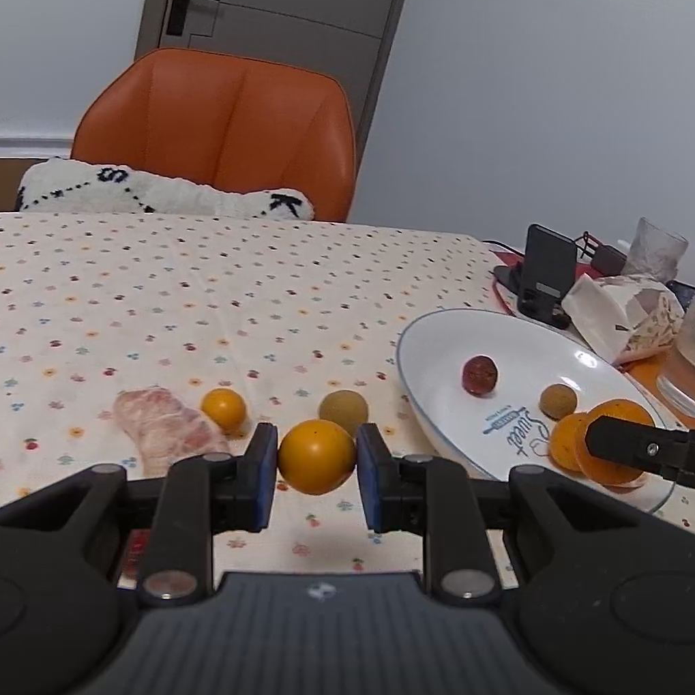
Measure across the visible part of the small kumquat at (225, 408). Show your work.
True span ≈ 2.4 cm
Edges: (208, 391), (242, 424)
Span in the image = sqrt((242 - 208)^2 + (424 - 391)^2) = 47 px
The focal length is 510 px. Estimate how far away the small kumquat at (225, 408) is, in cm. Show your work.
Distance = focal length * true span / span in the image = 510 * 2.4 / 47 = 26.0 cm
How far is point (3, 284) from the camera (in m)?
0.329
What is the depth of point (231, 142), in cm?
81.8
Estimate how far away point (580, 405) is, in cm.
34.4
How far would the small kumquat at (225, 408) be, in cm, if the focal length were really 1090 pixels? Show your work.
Distance = focal length * true span / span in the image = 1090 * 2.4 / 47 = 55.7 cm
